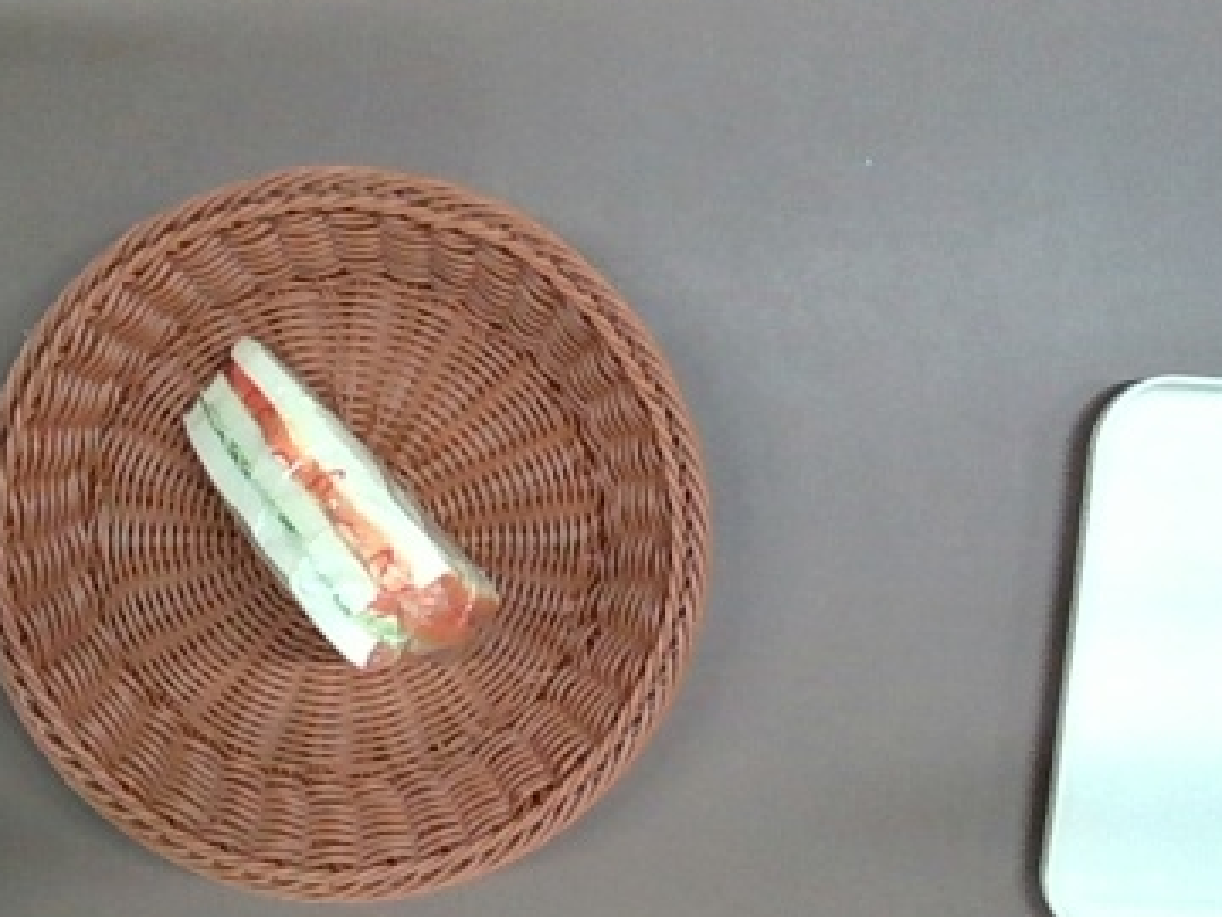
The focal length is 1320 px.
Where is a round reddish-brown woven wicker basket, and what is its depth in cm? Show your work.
Position in the image: (103, 718)
Edges: (224, 190), (454, 882)
Span in pixels = √((454 − 224)² + (882 − 190)²) = 729 px
Physical span ≈ 29.3 cm
Distance = focal length × physical span ÷ span in pixels = 1320 × 29.3 ÷ 729 = 53.1 cm
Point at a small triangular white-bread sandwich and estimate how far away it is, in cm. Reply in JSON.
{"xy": [341, 507], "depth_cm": 47.2}
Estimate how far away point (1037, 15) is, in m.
0.573
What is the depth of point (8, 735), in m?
0.582
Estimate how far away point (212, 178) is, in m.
0.558
